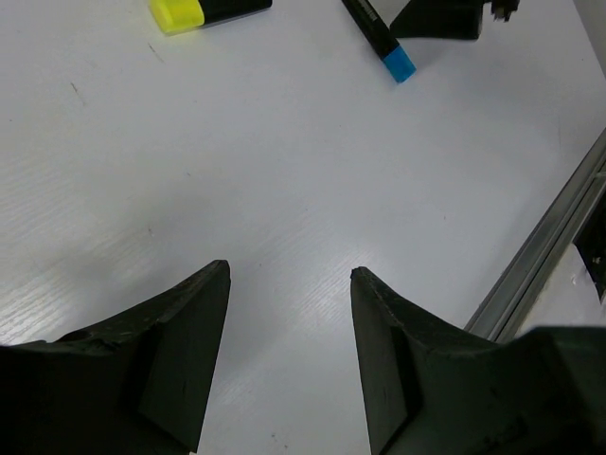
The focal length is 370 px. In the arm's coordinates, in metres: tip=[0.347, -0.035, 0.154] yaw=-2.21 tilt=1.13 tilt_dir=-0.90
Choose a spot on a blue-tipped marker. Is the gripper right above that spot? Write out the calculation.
Blue-tipped marker: at (365, 14)
Where the gripper would land: (201, 283)
Gap right in the image ≈ 0.144 m
Gap up in the image ≈ 0.273 m
Image right, in the arm's axes = (cos(yaw), sin(yaw)) = (cos(-2.21), sin(-2.21)) = (-0.597, -0.803)
Image up, in the arm's axes = (-sin(yaw), cos(yaw)) = (0.803, -0.597)
Move = gap right × image right + gap up × image up = 0.144 × (-0.597, -0.803) + 0.273 × (0.803, -0.597) = (0.133, -0.279) m
Goal = tip + move = (0.347, -0.035) + (0.133, -0.279) = (0.480, -0.314) m
Length of the move = √(0.133² + (-0.279)²) = 0.309 m
Lined up (within 0.02 m)? 0.309 ≥ 0.02, so no
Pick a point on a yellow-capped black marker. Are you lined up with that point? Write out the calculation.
Yellow-capped black marker: at (175, 16)
Where the gripper would land: (201, 283)
Gap right in the image ≈ -0.037 m
Gap up in the image ≈ 0.193 m
Image right, in the arm's axes = (cos(yaw), sin(yaw)) = (cos(-2.21), sin(-2.21)) = (-0.597, -0.803)
Image up, in the arm's axes = (-sin(yaw), cos(yaw)) = (0.803, -0.597)
Move = gap right × image right + gap up × image up = -0.037 × (-0.597, -0.803) + 0.193 × (0.803, -0.597) = (0.177, -0.086) m
Goal = tip + move = (0.347, -0.035) + (0.177, -0.086) = (0.524, -0.121) m
Length of the move = √(0.177² + (-0.086)²) = 0.197 m
Lined up (within 0.02 m)? 0.197 ≥ 0.02, so no
